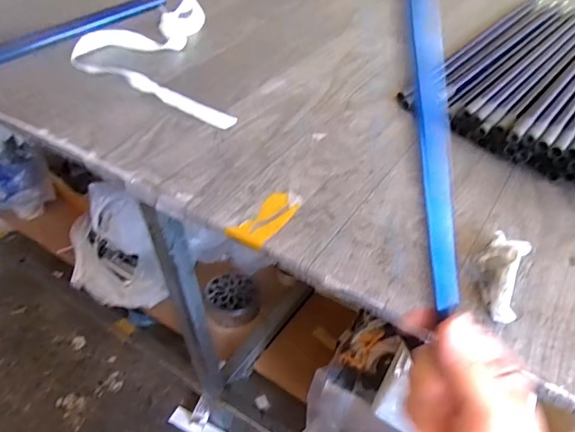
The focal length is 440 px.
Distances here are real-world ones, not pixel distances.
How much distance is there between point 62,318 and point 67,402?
10.11 inches

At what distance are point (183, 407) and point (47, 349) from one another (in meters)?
0.430

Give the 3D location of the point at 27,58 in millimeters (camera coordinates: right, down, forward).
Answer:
(-399, -238, 726)

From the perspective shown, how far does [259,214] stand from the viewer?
48.0cm

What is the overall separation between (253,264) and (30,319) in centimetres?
65.7

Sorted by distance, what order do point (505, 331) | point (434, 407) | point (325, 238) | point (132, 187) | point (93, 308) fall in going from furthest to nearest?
point (93, 308), point (132, 187), point (325, 238), point (505, 331), point (434, 407)

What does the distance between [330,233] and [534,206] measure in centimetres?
24.0

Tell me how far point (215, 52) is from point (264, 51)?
83mm

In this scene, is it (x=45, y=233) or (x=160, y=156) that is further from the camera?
(x=45, y=233)

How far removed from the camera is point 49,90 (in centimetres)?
66.0

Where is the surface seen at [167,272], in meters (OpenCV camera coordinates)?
(-0.180, 0.089, 0.666)

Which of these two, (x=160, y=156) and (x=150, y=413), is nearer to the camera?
(x=160, y=156)

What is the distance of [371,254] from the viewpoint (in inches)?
17.07

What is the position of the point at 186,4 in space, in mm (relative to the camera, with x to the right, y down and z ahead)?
(-187, -392, 883)

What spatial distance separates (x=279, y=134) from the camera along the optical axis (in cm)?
59.2

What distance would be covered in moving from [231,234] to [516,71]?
519 mm

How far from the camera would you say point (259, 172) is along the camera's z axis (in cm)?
53.0

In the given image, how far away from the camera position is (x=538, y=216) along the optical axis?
1.545ft

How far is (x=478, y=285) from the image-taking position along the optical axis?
39.9cm

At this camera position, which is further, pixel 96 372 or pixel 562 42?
pixel 96 372

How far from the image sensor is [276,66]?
76.0cm

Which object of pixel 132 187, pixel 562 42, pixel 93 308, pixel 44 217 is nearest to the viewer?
pixel 132 187

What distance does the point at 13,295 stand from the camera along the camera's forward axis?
133.6 cm
